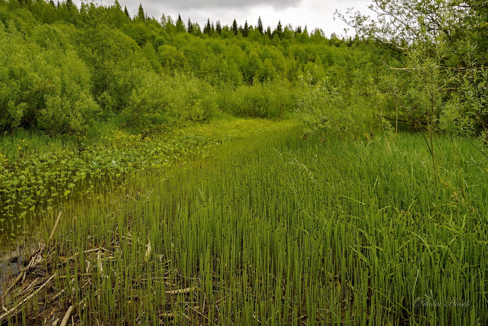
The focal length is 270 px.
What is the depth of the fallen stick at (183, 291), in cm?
205.7
